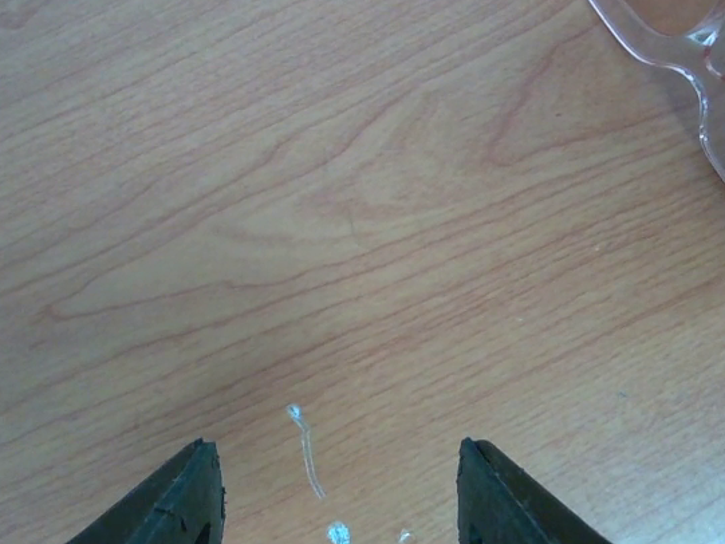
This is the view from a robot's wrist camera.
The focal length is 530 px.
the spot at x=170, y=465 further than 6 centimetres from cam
Yes.
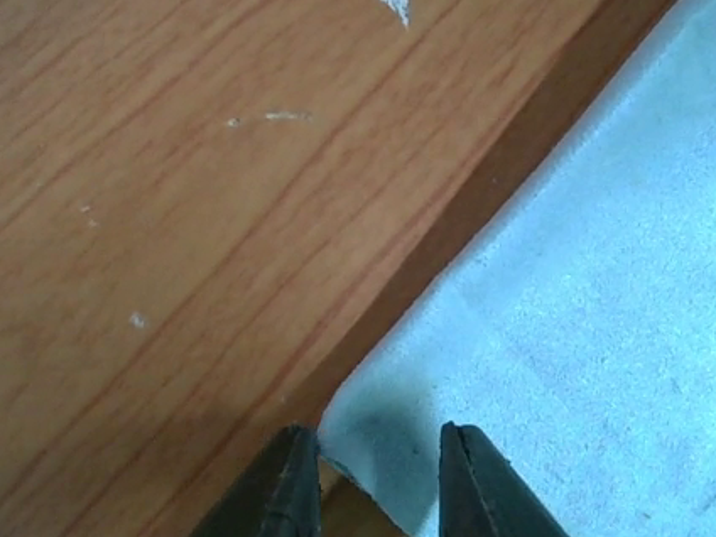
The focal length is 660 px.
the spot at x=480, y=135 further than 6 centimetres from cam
Yes.
